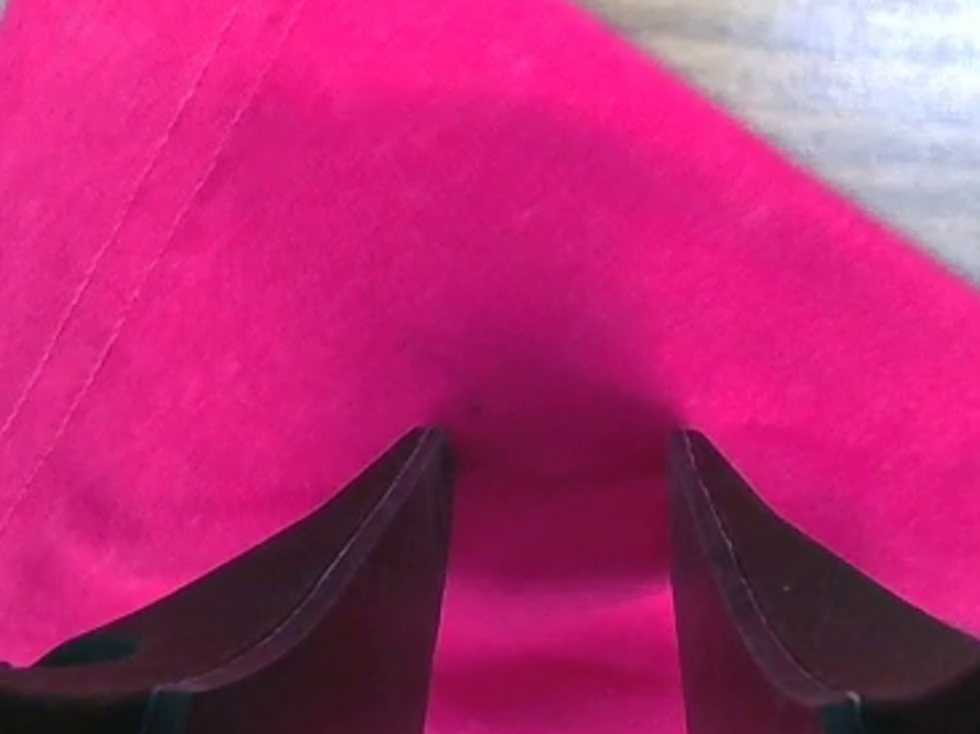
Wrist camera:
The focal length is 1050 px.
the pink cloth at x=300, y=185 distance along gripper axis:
0.9 in
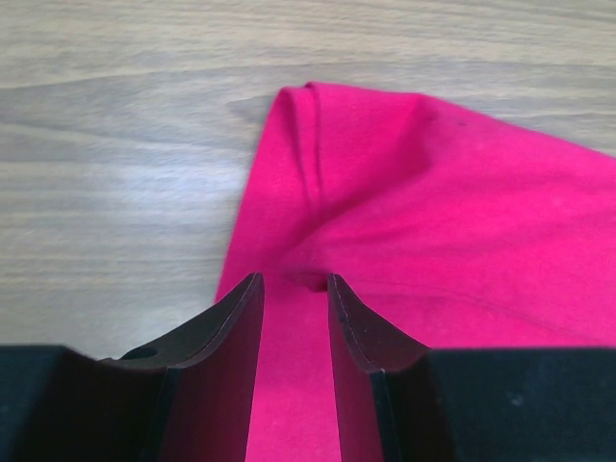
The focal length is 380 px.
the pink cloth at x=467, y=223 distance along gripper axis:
1.4 in
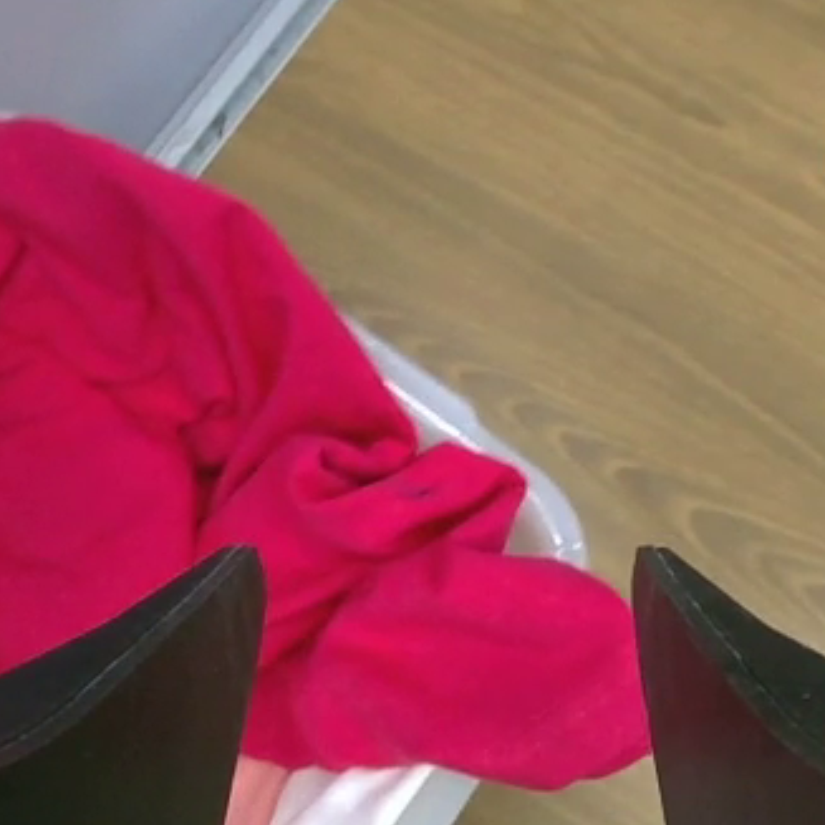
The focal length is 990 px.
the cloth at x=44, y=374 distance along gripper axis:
6.0 in
